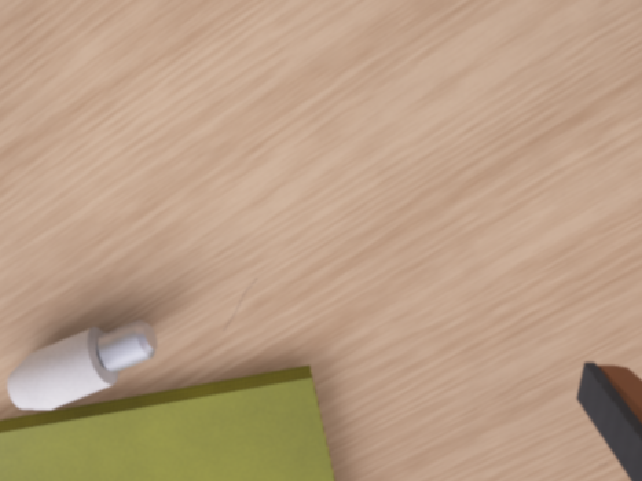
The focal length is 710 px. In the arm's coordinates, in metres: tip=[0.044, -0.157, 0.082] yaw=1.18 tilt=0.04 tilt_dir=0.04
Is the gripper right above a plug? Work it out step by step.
Plug: pixel (79, 366)
Where the gripper would land: (215, 155)
Gap right in the picture ~ -0.034 m
Gap up in the picture ~ -0.051 m
Picture right, in the arm's axes = (cos(yaw), sin(yaw)) = (cos(1.18), sin(1.18)) = (0.381, 0.925)
Picture up, in the arm's axes = (-sin(yaw), cos(yaw)) = (-0.925, 0.381)
Move = gap right * picture right + gap up * picture up = -0.034 * (0.381, 0.925) + (-0.051) * (-0.925, 0.381) = (0.034, -0.051) m
New position = tip + move = (0.044, -0.157) + (0.034, -0.051) = (0.078, -0.208) m
Length of the move = sqrt(0.034**2 + (-0.051)**2) = 0.061 m
Lined up (within 0.02 m)? 0.061 >= 0.02, so no
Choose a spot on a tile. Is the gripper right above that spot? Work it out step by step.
Tile: pixel (167, 480)
Where the gripper would land: (215, 155)
Gap right in the picture ~ -0.015 m
Gap up in the picture ~ -0.097 m
Picture right, in the arm's axes = (cos(yaw), sin(yaw)) = (cos(1.18), sin(1.18)) = (0.381, 0.925)
Picture up, in the arm's axes = (-sin(yaw), cos(yaw)) = (-0.925, 0.381)
Move = gap right * picture right + gap up * picture up = -0.015 * (0.381, 0.925) + (-0.097) * (-0.925, 0.381) = (0.084, -0.051) m
New position = tip + move = (0.044, -0.157) + (0.084, -0.051) = (0.128, -0.208) m
Length of the move = sqrt(0.084**2 + (-0.051)**2) = 0.098 m
Lined up (within 0.02 m)? 0.098 >= 0.02, so no
